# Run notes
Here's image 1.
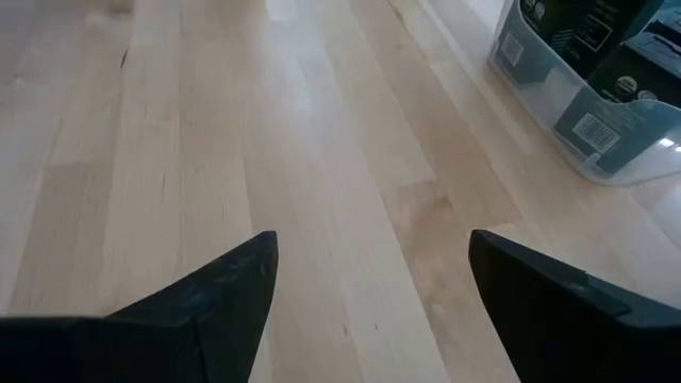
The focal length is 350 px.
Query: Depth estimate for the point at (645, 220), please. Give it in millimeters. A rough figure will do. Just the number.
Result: 249
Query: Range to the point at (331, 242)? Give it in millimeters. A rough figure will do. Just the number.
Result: 231
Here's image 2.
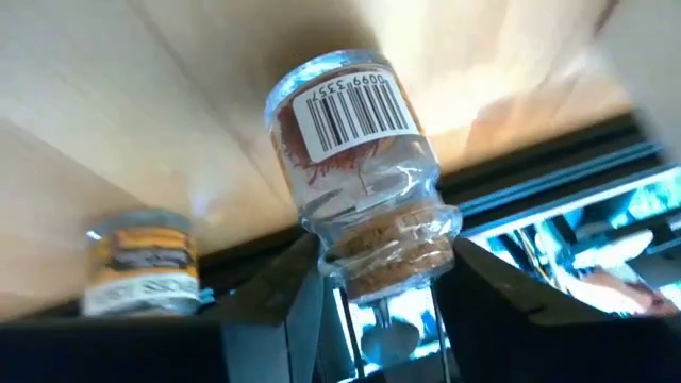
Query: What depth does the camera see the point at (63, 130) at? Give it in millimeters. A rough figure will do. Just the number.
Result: 94
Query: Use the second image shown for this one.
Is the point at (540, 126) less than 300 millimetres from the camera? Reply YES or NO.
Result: YES.
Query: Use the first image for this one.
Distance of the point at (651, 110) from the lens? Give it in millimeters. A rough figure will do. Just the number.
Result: 211
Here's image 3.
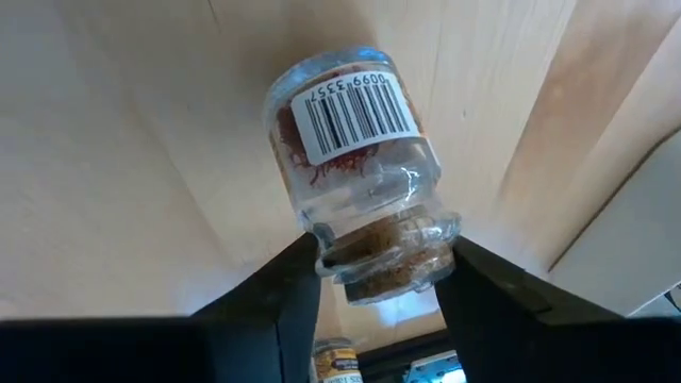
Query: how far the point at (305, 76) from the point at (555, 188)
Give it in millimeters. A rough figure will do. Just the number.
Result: 155
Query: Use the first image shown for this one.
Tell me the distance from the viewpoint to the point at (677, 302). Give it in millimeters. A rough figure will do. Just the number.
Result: 216
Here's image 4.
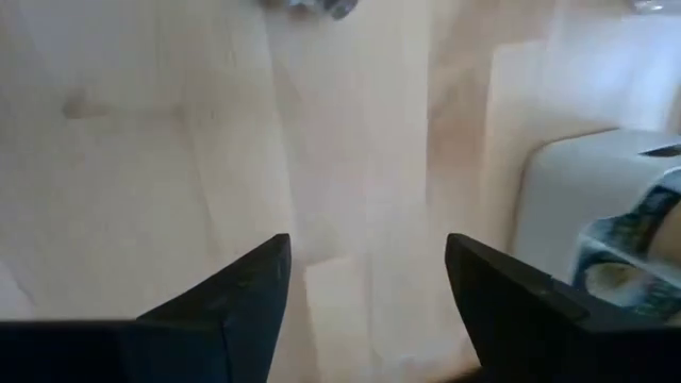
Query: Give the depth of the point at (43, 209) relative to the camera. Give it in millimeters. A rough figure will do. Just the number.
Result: 161
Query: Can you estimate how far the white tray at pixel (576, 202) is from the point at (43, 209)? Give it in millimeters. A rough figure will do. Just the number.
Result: 313
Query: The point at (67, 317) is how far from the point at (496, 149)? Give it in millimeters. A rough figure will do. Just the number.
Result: 284
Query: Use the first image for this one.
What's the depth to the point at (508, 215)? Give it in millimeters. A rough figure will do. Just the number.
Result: 248
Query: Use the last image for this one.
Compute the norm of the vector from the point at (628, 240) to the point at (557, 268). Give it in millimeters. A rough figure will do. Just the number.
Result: 55
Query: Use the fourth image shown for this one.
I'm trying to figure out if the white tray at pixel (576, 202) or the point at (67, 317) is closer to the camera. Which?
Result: point at (67, 317)
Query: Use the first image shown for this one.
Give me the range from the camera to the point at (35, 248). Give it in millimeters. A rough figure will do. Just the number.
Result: 220
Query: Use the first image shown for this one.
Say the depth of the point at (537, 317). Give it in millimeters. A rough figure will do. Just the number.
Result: 75
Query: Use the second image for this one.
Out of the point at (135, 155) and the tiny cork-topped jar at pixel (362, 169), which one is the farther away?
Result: point at (135, 155)
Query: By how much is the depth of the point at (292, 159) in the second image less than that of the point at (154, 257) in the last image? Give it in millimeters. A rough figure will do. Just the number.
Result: 100
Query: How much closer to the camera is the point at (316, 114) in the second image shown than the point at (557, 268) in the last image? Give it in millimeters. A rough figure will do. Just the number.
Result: 176
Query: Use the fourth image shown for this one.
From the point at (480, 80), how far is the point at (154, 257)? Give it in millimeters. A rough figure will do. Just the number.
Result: 222
